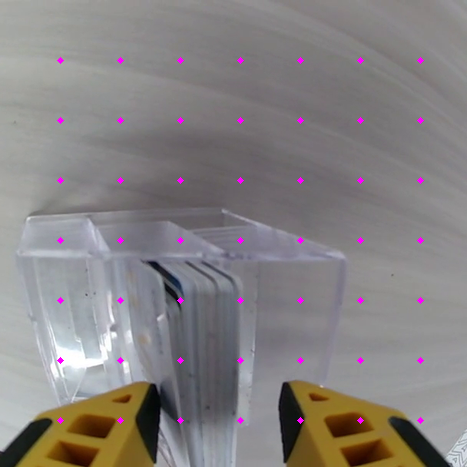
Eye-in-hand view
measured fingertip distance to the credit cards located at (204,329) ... 4 cm
